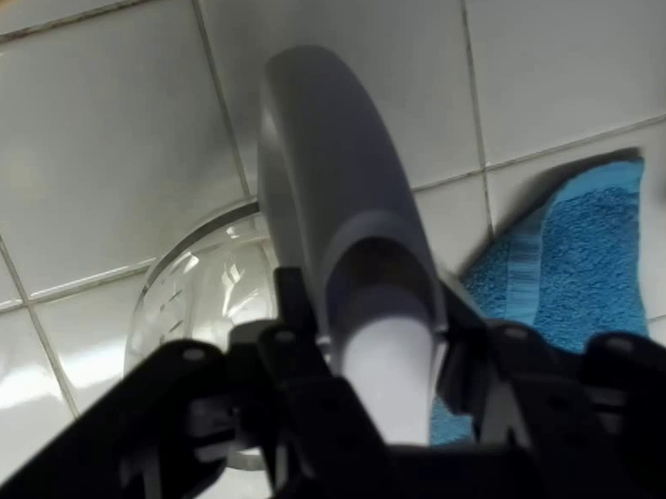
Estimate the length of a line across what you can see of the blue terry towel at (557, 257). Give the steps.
Real size ~ 8.0 cm
Opposite edges: (477, 260), (637, 255)
Size in the image = sqrt((637 - 477)**2 + (260 - 255)**2) = 160 px
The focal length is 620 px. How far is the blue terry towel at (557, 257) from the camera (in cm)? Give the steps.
Distance from the camera = focal length * real size / size in the image = 620 * 8.0 / 160 = 31.0 cm
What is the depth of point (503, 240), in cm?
29.7
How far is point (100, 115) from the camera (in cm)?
26.2
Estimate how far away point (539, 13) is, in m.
0.270
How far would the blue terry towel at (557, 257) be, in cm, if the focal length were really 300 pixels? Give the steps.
Distance from the camera = focal length * real size / size in the image = 300 * 8.0 / 160 = 15.0 cm
